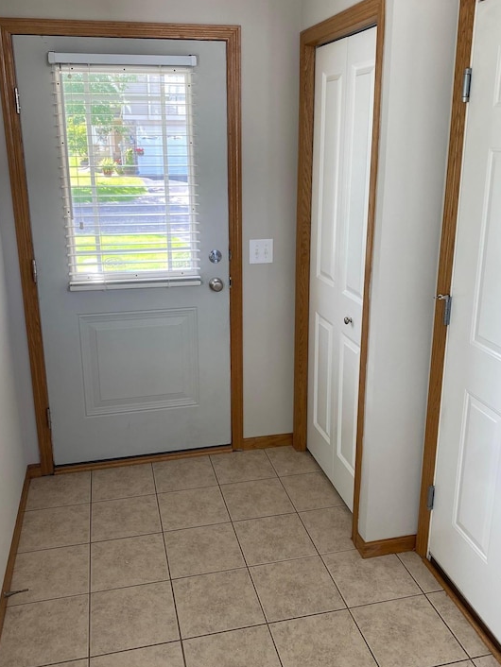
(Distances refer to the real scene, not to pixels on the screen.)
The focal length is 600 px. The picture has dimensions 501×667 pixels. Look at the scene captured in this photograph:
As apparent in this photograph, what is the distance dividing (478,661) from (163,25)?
2.74m

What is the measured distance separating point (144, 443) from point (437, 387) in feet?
5.26

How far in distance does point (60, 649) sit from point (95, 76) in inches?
88.7

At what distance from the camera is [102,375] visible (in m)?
3.01

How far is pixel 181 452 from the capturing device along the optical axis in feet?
10.6

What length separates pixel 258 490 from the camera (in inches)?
115

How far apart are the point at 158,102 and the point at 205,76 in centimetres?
25

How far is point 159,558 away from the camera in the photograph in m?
2.46

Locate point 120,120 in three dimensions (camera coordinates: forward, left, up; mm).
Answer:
(2652, 585, 960)

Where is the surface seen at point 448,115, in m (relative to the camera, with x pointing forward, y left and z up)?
(2.02, -0.68, 0.74)

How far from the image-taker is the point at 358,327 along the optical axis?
2453 millimetres

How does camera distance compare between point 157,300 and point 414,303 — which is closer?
point 414,303

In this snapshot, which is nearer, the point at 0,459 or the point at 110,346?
the point at 0,459

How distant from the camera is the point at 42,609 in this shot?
2191 millimetres

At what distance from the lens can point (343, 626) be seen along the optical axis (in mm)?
2113

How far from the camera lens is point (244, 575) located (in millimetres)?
2357

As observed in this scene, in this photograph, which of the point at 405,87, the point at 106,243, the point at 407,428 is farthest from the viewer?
the point at 106,243

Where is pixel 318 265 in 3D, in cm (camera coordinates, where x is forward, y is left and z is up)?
(287, -33, 33)

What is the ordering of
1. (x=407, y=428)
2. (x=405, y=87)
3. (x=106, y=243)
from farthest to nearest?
1. (x=106, y=243)
2. (x=407, y=428)
3. (x=405, y=87)

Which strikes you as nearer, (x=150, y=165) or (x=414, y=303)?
(x=414, y=303)

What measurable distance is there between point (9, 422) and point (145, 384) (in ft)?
2.27

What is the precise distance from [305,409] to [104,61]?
1.96 m

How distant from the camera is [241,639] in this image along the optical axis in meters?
2.06
